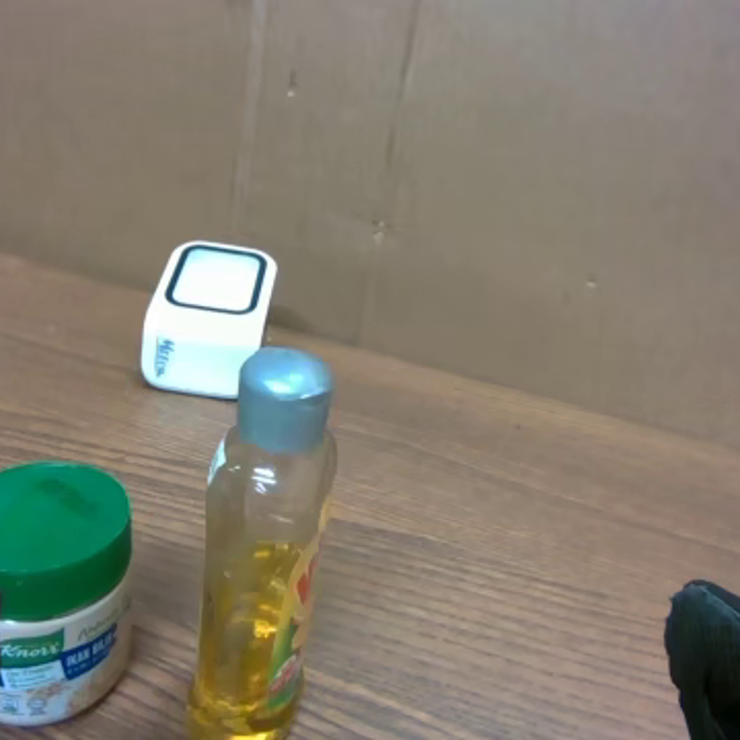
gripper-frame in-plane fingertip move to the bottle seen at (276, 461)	Left: 2.4 cm and down: 4.7 cm
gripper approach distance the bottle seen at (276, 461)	11.3 cm
